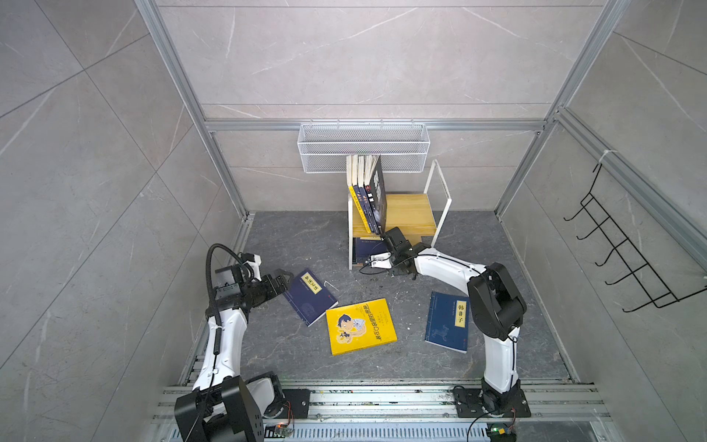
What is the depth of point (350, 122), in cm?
91.7
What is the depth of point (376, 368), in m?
0.813
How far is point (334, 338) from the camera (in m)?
0.855
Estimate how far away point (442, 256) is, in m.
0.655
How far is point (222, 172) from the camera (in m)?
1.064
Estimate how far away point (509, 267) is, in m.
1.051
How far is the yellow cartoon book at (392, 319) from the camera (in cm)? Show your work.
Edges: (385, 298), (398, 340)
Real span: about 14.2 cm
Span in pixels = sqrt((398 - 385)^2 + (340 - 298)^2) = 44 px
Focal length: about 270 px
Distance = focal length * real span / span in pixels = 270 * 14.2 / 44 = 87.1 cm
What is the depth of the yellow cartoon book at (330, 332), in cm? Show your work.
Edges: (326, 309), (333, 356)
Real span: about 14.8 cm
Span in pixels = sqrt((333 - 326)^2 + (356 - 309)^2) = 48 px
Distance = focal length * real span / span in pixels = 270 * 14.8 / 48 = 83.2 cm
